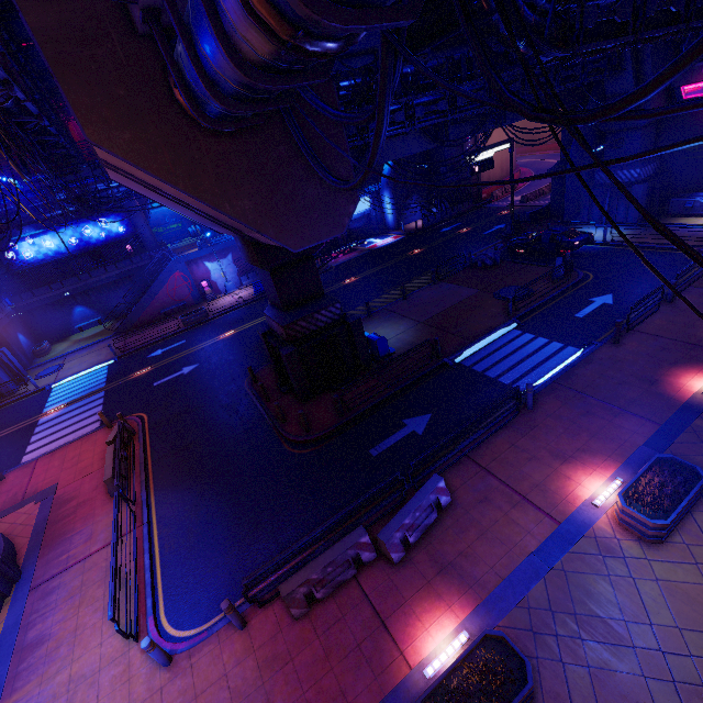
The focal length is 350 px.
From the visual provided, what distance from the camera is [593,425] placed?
11414 mm

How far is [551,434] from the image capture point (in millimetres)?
11516

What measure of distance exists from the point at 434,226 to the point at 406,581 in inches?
1480

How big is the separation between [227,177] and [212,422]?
12.2 m

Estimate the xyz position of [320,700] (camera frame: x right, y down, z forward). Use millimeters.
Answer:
(-647, 7205, 7262)

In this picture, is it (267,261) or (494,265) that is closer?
(267,261)

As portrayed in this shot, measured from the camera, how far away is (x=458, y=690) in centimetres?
637

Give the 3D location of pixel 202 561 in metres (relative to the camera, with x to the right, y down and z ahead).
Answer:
(-4.59, 6.49, 10.84)

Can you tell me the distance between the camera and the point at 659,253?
21.0 m

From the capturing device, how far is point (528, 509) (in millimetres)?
9602

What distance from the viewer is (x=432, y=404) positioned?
14430mm

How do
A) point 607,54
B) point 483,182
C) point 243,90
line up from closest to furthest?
1. point 483,182
2. point 243,90
3. point 607,54

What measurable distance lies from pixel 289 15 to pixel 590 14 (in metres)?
7.97

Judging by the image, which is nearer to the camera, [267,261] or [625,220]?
[267,261]

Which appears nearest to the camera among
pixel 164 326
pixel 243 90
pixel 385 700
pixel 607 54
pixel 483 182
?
pixel 483 182

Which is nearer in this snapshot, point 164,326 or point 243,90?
point 243,90

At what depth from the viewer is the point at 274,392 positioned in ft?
58.3

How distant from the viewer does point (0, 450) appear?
19844 millimetres

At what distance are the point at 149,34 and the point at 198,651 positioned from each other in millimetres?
13716

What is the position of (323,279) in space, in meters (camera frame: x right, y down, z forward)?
(-2.61, -6.72, 32.81)

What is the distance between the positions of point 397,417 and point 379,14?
492 inches

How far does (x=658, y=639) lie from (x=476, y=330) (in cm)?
1324

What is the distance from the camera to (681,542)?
26.6 feet
